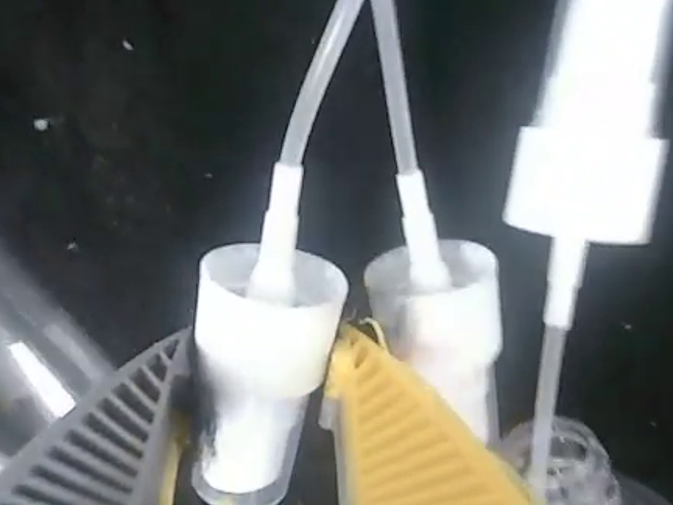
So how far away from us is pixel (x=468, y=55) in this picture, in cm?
13.0 centimeters

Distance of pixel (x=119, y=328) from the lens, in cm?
14.3 centimeters

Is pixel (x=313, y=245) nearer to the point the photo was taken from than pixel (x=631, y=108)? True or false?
False

